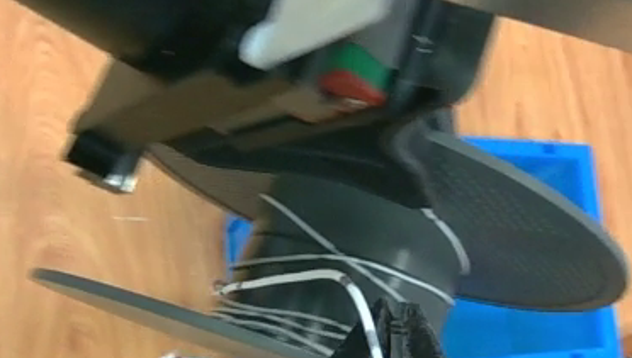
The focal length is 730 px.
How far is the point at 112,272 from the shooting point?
48.6 cm

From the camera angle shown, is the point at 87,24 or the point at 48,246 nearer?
the point at 87,24

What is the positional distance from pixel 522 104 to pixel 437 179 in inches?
17.55

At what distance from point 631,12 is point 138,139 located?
0.351 feet

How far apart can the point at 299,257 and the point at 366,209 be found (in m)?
0.03

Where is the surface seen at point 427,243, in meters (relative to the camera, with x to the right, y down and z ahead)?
(0.038, 0.022, 0.244)

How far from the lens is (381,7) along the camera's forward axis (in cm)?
8.6

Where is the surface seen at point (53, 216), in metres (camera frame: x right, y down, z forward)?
(-0.161, 0.024, 0.484)

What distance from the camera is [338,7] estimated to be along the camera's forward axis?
0.09 m

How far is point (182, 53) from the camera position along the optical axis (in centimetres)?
12.6

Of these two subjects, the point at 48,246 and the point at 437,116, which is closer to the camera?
the point at 437,116

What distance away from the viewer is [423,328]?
0.12 meters

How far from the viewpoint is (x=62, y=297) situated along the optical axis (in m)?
0.47

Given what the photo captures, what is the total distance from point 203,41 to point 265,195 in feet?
0.47

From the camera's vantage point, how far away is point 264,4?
0.11m

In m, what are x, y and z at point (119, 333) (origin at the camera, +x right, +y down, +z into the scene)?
(-0.121, 0.098, 0.477)

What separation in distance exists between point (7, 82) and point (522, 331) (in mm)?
396

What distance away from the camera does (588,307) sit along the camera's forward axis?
270 millimetres

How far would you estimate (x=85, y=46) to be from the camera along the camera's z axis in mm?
520

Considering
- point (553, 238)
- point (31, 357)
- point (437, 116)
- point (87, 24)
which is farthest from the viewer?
point (31, 357)

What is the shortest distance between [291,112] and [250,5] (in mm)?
17

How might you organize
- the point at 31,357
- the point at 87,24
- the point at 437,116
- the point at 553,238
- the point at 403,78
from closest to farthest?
the point at 403,78, the point at 87,24, the point at 437,116, the point at 553,238, the point at 31,357
